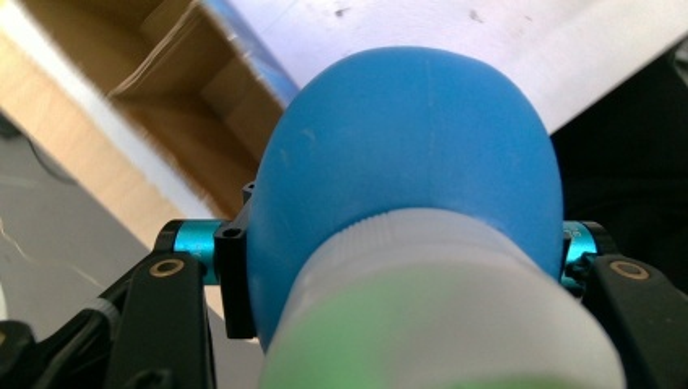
Operator: Can you estimate how far the spot at pixel (575, 255) is from the spot at pixel (88, 219)?
A. 52.9 inches
B. 115.8 inches
Robot: A
Operator: Identify whichever of the spot at pixel (30, 203) and the spot at pixel (180, 172) lies farther from the camera.
A. the spot at pixel (30, 203)
B. the spot at pixel (180, 172)
Robot: A
Operator: Could you check if the spot at pixel (180, 145) is closer to the camera than 6 inches?
A. No
B. Yes
Robot: A
Operator: I want to know how far the spot at pixel (132, 148) is from the camera.
A. 17.0 inches
B. 28.3 inches
Robot: A
Operator: The spot at pixel (674, 179) is how far from the camera?
A. 18.2 inches
B. 8.6 inches
Robot: A
